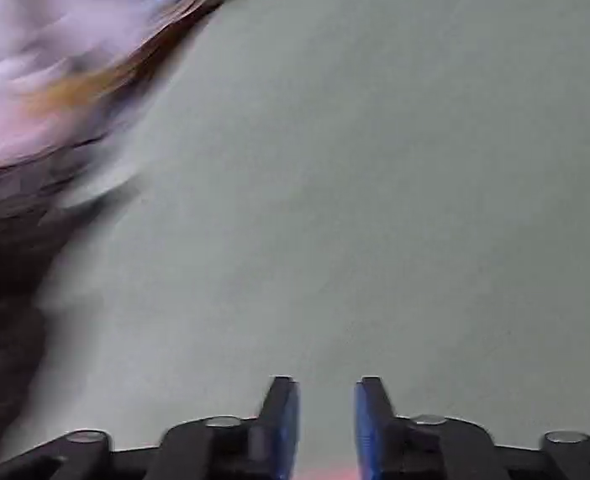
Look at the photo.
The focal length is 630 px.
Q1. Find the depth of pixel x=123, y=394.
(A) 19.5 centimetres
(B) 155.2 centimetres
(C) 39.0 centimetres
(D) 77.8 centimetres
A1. (C)

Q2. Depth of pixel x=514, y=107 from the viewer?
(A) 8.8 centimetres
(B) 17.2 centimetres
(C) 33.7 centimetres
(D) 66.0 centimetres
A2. (C)

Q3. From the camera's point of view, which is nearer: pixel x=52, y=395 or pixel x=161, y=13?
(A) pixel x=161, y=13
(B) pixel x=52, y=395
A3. (B)

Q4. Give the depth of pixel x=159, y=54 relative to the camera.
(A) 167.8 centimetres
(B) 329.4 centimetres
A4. (A)

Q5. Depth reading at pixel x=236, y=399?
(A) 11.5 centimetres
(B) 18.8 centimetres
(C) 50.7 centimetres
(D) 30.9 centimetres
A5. (D)

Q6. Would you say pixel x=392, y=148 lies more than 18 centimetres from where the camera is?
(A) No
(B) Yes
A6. (B)

